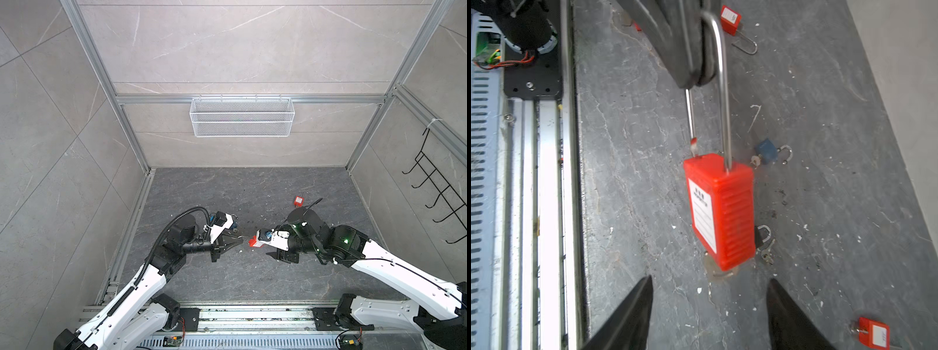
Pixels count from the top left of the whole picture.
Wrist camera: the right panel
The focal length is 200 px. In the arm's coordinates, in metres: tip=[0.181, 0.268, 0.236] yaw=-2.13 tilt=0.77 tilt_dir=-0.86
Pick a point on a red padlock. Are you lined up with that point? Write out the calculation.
Red padlock: at (723, 212)
Where the gripper would land if lowered straight down: (665, 248)
Gap right in the picture ≈ 0.001 m
Gap up in the picture ≈ 0.031 m
Picture right, in the arm's axes = (cos(yaw), sin(yaw)) = (cos(-2.13), sin(-2.13)) = (-0.531, -0.848)
Picture up, in the arm's axes = (-sin(yaw), cos(yaw)) = (0.848, -0.531)
Move = gap right × picture right + gap up × picture up = 0.001 × (-0.531, -0.848) + 0.031 × (0.848, -0.531) = (0.026, -0.017) m
Target = tip + move = (0.181, 0.268) + (0.026, -0.017) = (0.207, 0.251) m
Length of the move = √(0.026² + (-0.017)²) = 0.031 m
Lined up (within 0.02 m)? 0.031 ≥ 0.02, so no
